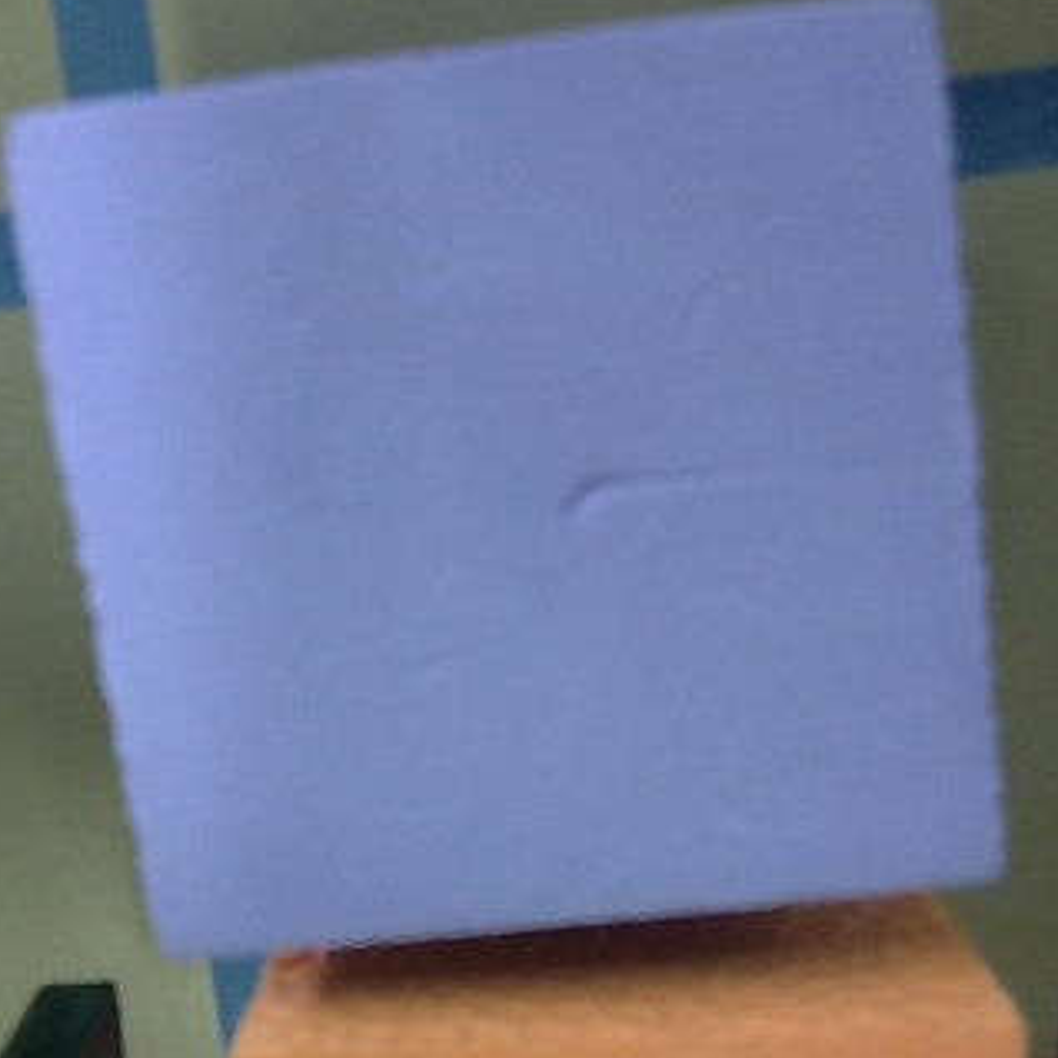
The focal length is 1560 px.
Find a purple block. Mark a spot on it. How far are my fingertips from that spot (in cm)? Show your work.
Where the fingertips would meet: at (591, 1011), depth ≈ 15.9 cm
Purple block: at (514, 430), depth ≈ 10.3 cm
Ahead = object depth − fingertip depth = 10.3 − 15.9 = -5.6 cm
Right of the fingertips ≈ -0.9 cm
Down from the fingertips ≈ -5.2 cm
Straight-line distance = √(ahead² + right² + down²) = √((-5.6)² + (-0.9)² + (-5.2)²) = 7.7 cm
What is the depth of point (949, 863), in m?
0.11
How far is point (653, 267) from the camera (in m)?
0.10
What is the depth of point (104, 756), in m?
0.17
